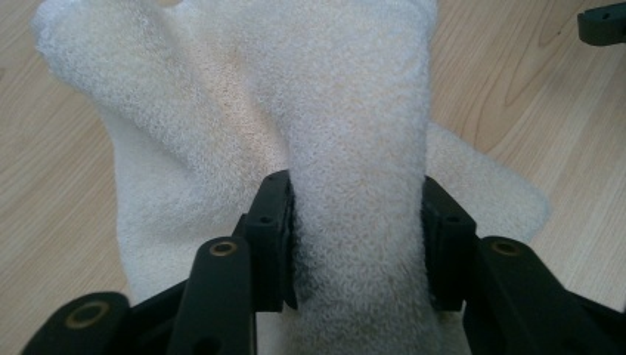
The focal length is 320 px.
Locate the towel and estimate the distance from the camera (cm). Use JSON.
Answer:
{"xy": [347, 148], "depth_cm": 10.3}

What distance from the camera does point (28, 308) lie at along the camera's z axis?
17.3 centimetres

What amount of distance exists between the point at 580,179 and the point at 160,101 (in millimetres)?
231

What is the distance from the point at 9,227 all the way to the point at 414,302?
222mm

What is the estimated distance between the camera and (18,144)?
7.51 inches

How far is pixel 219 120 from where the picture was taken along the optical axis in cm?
14.9

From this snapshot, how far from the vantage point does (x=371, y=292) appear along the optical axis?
0.08m

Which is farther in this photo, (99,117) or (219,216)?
(99,117)

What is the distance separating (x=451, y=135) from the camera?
0.603ft

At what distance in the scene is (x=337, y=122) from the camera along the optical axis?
0.11 metres

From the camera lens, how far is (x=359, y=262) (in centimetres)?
8.6

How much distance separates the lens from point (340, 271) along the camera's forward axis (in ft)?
0.29

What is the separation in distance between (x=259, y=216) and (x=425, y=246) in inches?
1.78

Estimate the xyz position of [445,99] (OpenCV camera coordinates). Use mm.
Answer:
(81, -48, 197)

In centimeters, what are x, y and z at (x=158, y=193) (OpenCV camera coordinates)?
(-7.5, 0.7, 15.5)

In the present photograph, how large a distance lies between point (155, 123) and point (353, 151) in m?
0.09

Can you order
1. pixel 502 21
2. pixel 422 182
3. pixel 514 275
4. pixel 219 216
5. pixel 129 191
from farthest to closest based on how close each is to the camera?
pixel 502 21 > pixel 129 191 > pixel 219 216 > pixel 422 182 > pixel 514 275

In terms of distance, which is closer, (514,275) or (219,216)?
(514,275)
